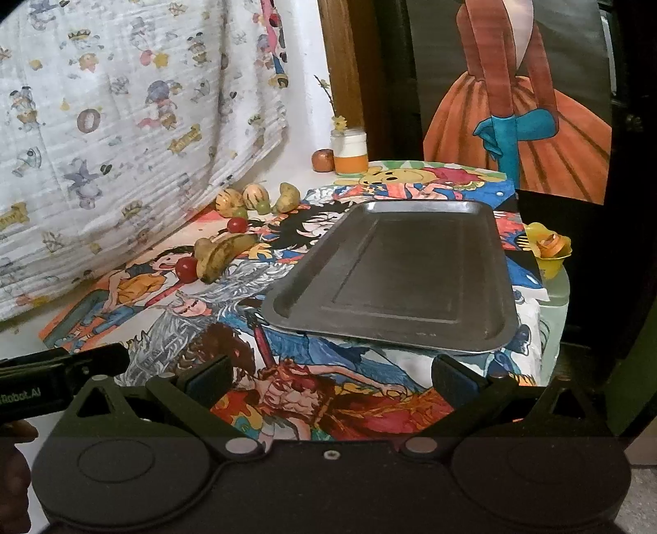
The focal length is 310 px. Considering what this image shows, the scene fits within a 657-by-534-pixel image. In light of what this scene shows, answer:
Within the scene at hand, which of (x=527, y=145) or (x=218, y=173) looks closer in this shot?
(x=218, y=173)

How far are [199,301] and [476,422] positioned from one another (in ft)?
0.904

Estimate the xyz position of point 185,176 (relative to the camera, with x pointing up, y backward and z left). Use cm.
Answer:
(16.6, -42.1, 22.7)

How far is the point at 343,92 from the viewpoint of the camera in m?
0.642

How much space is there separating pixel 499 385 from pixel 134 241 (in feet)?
1.470

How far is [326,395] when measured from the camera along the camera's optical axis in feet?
0.595

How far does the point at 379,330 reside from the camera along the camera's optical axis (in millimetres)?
204

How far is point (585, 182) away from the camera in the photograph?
0.607 metres

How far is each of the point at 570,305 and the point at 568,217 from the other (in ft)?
1.042

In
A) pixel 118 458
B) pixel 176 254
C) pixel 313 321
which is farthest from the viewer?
pixel 176 254

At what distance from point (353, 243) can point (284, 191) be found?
0.678ft

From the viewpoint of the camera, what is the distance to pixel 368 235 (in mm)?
370

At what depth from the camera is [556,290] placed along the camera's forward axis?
60.0 cm

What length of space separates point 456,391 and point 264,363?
145 mm

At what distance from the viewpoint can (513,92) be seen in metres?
0.596

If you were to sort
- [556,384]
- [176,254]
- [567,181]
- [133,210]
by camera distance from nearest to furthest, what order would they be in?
1. [556,384]
2. [133,210]
3. [176,254]
4. [567,181]

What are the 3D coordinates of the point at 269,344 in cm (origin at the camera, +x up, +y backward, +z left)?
(-4.6, -22.6, 4.6)

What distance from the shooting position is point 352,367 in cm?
20.0

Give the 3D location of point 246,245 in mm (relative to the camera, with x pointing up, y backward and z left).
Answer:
(48, -374, 106)

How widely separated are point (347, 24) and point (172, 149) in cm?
51.7

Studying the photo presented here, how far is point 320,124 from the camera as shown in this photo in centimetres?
71.8

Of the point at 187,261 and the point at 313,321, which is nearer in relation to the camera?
the point at 313,321

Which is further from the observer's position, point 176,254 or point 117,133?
point 176,254
